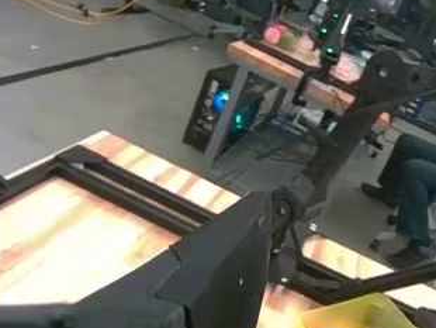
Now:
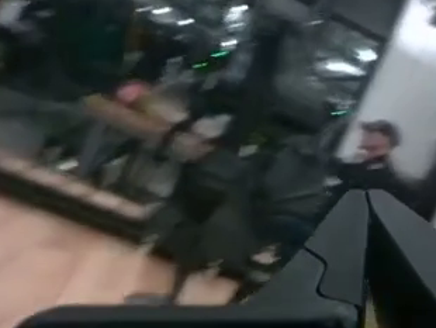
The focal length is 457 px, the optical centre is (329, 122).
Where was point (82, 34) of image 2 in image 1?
out of view
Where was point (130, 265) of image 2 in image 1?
hidden
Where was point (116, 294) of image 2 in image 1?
hidden
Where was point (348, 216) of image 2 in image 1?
on the gripper
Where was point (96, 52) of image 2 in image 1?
out of view
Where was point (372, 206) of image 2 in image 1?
on the gripper
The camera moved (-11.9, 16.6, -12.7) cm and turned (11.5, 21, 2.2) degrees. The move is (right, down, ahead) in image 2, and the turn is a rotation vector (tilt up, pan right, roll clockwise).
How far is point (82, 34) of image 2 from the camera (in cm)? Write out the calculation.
Match in image 1: out of view, so can't triangulate
Depth by eye ≈ 430.3 cm
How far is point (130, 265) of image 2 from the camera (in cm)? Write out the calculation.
Match in image 1: hidden, so can't triangulate
Depth by eye ≈ 63.3 cm
